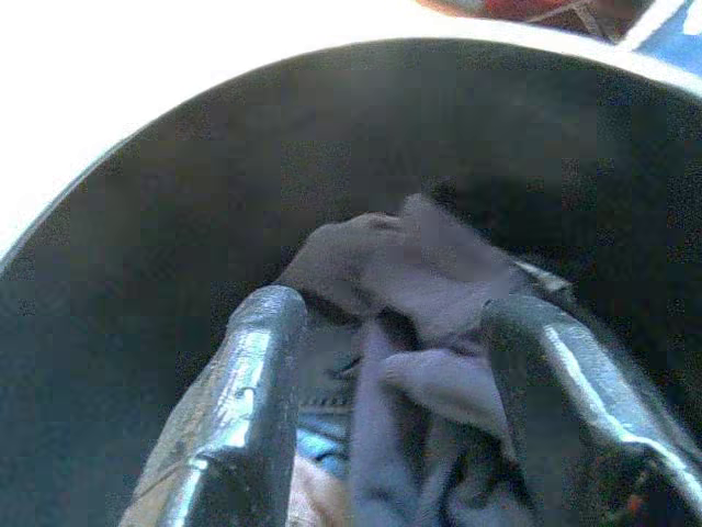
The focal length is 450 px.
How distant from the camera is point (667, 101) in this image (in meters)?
0.154

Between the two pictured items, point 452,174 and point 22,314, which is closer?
point 22,314

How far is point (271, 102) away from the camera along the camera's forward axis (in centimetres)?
20.0

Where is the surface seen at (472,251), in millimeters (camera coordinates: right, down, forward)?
(58, -5, 222)

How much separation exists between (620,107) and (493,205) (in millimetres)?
81

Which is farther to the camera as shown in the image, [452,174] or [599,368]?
[452,174]

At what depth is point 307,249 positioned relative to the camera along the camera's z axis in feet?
0.932

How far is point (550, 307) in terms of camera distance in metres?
0.084

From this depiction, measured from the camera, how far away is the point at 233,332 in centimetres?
7.5

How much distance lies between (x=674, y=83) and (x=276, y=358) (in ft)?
0.536

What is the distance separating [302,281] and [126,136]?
0.138 m

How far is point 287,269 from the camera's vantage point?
0.960 ft

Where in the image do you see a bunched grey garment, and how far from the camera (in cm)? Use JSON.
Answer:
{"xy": [428, 318], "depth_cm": 20.9}

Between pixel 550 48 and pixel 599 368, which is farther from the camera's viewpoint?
pixel 550 48

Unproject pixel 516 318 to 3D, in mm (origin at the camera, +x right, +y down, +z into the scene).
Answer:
(31, 11, 86)

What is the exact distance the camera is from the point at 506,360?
8.9 cm

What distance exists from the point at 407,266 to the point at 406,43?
0.108m

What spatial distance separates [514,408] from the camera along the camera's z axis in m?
0.085
